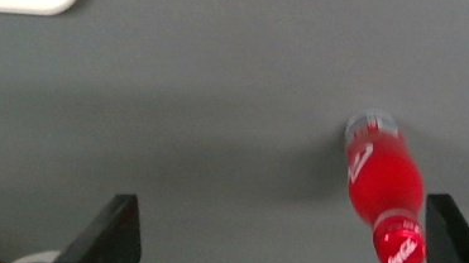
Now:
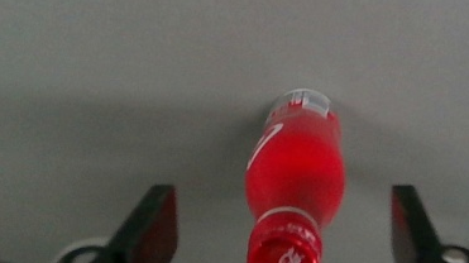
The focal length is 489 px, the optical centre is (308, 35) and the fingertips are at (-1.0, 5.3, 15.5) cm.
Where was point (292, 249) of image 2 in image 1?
[408, 240]
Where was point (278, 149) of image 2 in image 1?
[377, 167]
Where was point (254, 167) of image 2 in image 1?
[361, 180]
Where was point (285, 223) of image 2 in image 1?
[401, 222]
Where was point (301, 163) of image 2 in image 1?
[396, 177]
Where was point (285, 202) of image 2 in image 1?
[393, 207]
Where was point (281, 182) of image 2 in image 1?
[385, 192]
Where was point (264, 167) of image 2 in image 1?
[370, 180]
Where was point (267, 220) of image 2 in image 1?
[387, 220]
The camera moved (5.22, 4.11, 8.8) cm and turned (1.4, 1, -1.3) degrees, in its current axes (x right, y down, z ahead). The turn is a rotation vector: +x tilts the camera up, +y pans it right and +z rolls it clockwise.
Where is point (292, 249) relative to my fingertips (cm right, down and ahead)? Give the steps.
Match in image 1: (408, 240)
Lens distortion: small
Corrected for the turn = (408, 240) rotated by (-1.4, -1, 1.3) degrees = (395, 256)
Disparity in x = 395 − 292 = 103 px
Pixels from centre = 395 − 308 = 87 px
Depth = (focal length × move right − pixels from centre × move ahead) / disparity = (489 × 5.22 − 87 × 8.8) / 103 = (2552.58 − 765.6) / 103 = 1786.98 / 103 = 17.3 cm
Right of the camera = (x − centre x) × depth / focal length = (292 − 308) × 17.3 / 489 = -0.6 cm
Down from the camera = (y − centre y) × depth / focal length = (249 − 35) × 17.3 / 489 = 7.6 cm
From the fingertips = (right, down, depth) − fingertips = (-0.6, 7.6, 17.3) − (-1.0, 5.3, 15.5) = (0.4, 2.3, 1.8) cm
Between the fingers? no
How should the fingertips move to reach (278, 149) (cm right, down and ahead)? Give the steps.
Match in image 1: (377, 167)
Lens distortion: small
Corrected for the turn = (377, 167) rotated by (-1.4, -1, 1.3) degrees = (366, 181)
Disparity in x = 366 − 278 = 88 px
Pixels from centre = 366 − 308 = 58 px
Depth = (focal length × move right − pixels from centre × move ahead) / disparity = (489 × 5.22 − 58 × 8.8) / 88 = (2552.58 − 510.4) / 88 = 2042.18 / 88 = 23.2 cm
Right of the camera = (x − centre x) × depth / focal length = (278 − 308) × 23.2 / 489 = -1.4 cm
Down from the camera = (y − centre y) × depth / focal length = (149 − 35) × 23.2 / 489 = 5.4 cm
From the fingertips = (right, down, depth) − fingertips = (-1.4, 5.4, 23.2) − (-1.0, 5.3, 15.5) = (-0.4, 0.1, 7.7) cm
Between the fingers? no
